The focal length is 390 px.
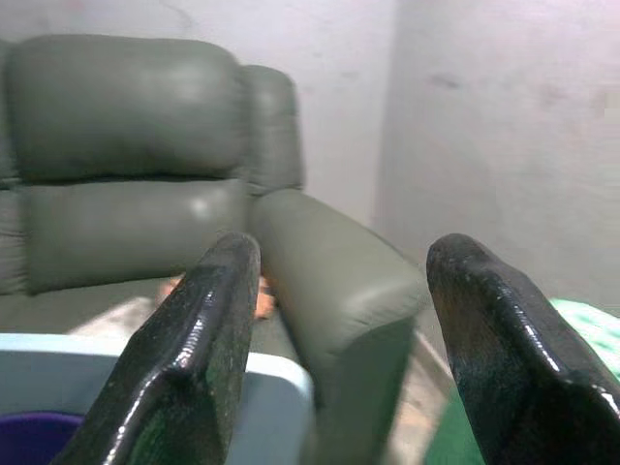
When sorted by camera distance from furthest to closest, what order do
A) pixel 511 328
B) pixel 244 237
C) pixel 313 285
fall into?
1. pixel 313 285
2. pixel 244 237
3. pixel 511 328

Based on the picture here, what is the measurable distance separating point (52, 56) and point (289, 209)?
0.644 meters

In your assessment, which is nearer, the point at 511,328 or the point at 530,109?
the point at 511,328

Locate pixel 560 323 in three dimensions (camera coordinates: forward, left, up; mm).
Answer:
(63, -40, -16)

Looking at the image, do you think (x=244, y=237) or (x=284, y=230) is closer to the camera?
(x=244, y=237)

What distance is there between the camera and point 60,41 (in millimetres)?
935

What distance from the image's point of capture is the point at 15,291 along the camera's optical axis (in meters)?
0.881

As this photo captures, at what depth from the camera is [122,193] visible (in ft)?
3.061

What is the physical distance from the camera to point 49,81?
2.877 feet

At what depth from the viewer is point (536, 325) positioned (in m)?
0.062

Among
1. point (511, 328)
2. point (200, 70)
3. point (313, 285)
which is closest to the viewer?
point (511, 328)

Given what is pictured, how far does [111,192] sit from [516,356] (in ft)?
3.310

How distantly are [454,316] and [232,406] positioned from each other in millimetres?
49

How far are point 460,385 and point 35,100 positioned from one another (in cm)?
106.6

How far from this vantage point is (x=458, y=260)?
8.5 centimetres

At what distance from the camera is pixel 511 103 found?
2.806 feet

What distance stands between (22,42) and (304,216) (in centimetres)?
79.3

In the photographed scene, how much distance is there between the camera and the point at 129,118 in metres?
0.900

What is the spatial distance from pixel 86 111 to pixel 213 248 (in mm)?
967

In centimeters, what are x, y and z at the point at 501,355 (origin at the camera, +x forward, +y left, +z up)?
(6.5, -3.2, -2.1)

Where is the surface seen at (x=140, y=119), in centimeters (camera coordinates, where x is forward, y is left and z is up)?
(90.5, 39.0, 24.6)

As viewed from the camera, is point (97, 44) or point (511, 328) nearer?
point (511, 328)

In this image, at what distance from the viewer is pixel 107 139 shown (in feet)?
2.951
